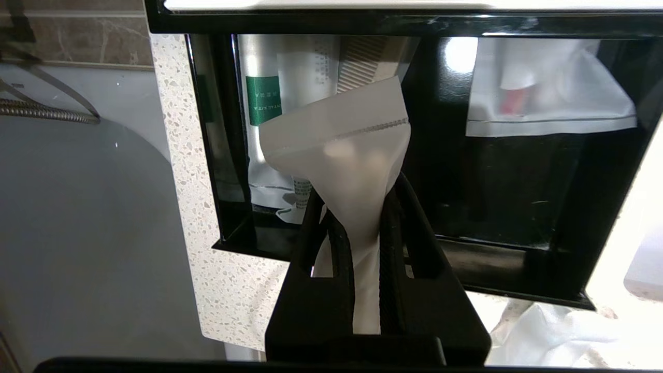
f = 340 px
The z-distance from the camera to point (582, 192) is 17.1 centimetres.
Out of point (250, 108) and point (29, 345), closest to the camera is point (250, 108).
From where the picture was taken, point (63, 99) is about 56.7 centimetres away.
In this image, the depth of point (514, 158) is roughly 18.3 centimetres.
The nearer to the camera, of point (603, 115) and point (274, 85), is point (603, 115).
